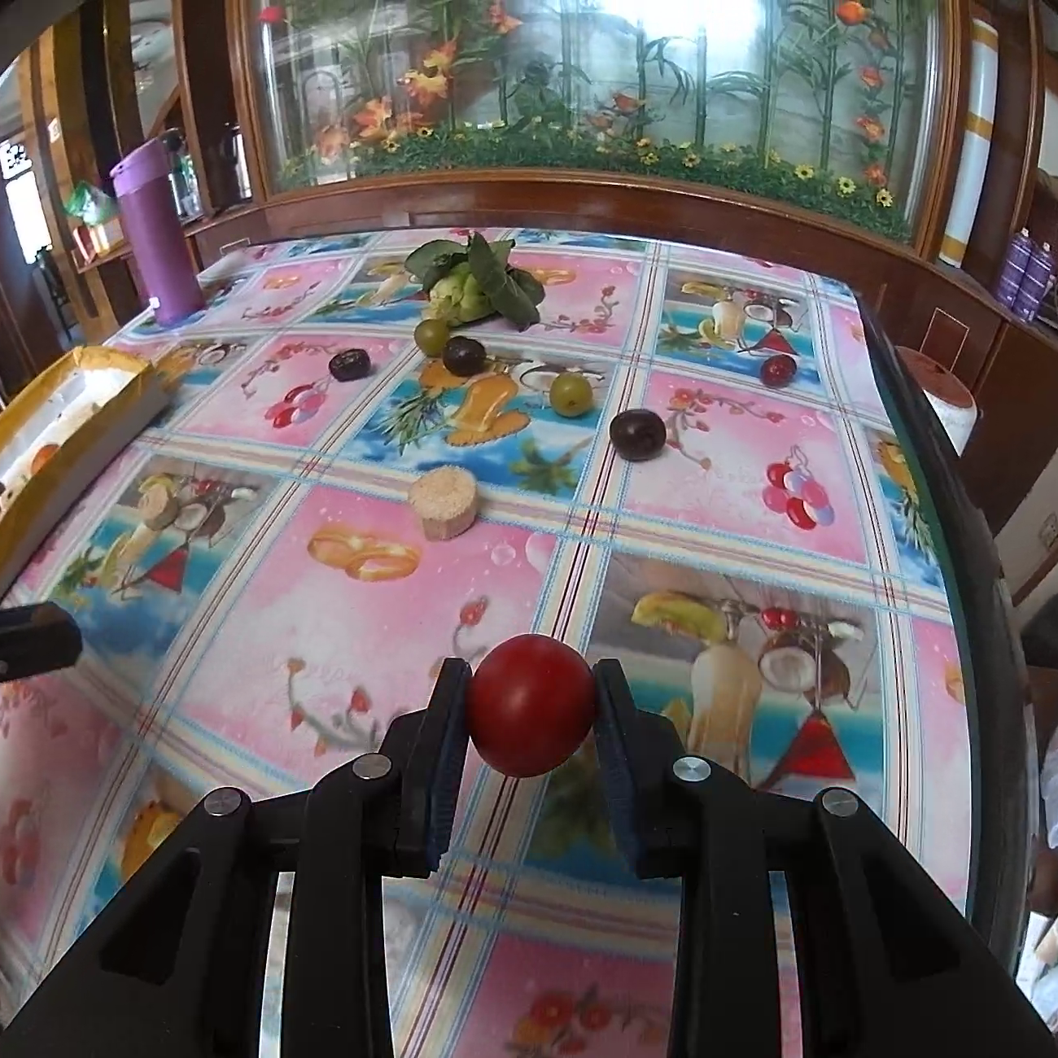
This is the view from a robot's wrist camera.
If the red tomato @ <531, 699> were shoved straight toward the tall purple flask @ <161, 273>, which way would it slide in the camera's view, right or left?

Left.

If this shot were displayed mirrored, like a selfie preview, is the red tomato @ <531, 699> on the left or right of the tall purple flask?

Left.

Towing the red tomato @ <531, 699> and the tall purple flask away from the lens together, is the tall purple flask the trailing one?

No.

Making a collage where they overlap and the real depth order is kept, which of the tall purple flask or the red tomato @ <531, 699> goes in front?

The red tomato.

